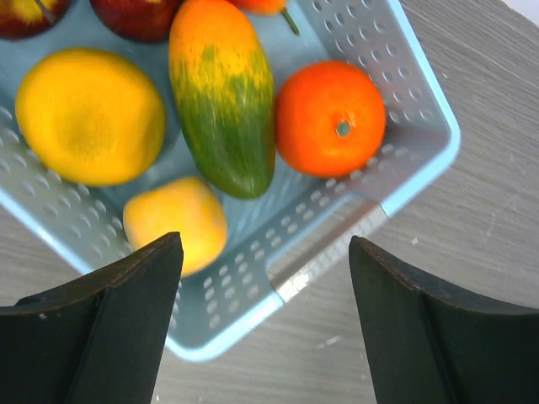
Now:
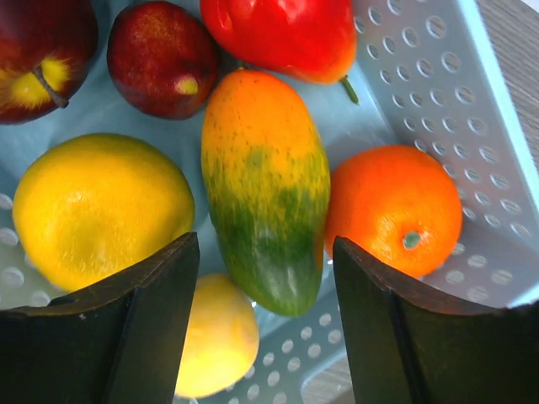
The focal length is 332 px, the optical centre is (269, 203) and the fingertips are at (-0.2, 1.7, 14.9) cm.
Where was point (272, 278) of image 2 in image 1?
[230, 159]
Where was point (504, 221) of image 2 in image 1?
[415, 111]
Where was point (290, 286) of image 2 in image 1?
[246, 165]
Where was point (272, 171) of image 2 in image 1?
[222, 62]
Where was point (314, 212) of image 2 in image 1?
[260, 100]
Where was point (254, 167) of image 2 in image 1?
[209, 60]
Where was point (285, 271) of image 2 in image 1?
[240, 151]
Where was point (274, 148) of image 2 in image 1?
[223, 44]
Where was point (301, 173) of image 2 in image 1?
[245, 64]
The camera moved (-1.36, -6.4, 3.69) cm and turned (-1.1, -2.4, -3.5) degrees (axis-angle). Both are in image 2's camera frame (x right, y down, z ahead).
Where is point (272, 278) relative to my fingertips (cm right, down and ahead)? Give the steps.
Same point in image 1: (230, 159)
Lens distortion: small
Corrected for the turn = (230, 159) rotated by (1.1, 2.4, 3.5) degrees = (247, 151)
Parallax in y = 151 - 278 = -127 px
Pixels from centre = 151 - 203 = -52 px
Depth = (focal length · move down - pixels from centre · move ahead) / parallax = (332 · (-6.4) - (-52) · 3.69) / (-127) = (-2124.8 - (-191.88)) / (-127) = -1932.92 / (-127) = 15.2 cm
Right of the camera = (x - centre x) · depth / focal length = (272 - 269) · 15.2 / 332 = 0.1 cm
Down from the camera = (y - centre y) · depth / focal length = (278 - 203) · 15.2 / 332 = 3.4 cm
Offset = (right, down, depth) - fingertips = (0.1, 3.4, 15.2) - (-0.2, 1.7, 14.9) = (0.3, 1.7, 0.3) cm
Between the fingers? maybe
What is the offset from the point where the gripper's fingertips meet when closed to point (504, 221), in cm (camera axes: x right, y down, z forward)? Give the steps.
Same point in image 1: (415, 111)
Lens distortion: small
Corrected for the turn = (415, 111) rotated by (1.1, 2.4, 3.5) degrees = (438, 112)
Parallax in y = 112 - 221 = -109 px
Pixels from centre = 112 - 203 = -91 px
Depth = (focal length · move down - pixels from centre · move ahead) / parallax = (332 · (-6.4) - (-91) · 3.69) / (-109) = (-2124.8 - (-335.79)) / (-109) = -1789.01 / (-109) = 16.4 cm
Right of the camera ≈ 11.8 cm
Down from the camera ≈ 0.9 cm
Offset = (right, down, depth) - fingertips = (11.8, 0.9, 16.4) - (-0.2, 1.7, 14.9) = (12.0, -0.8, 1.5) cm
Between the fingers? no
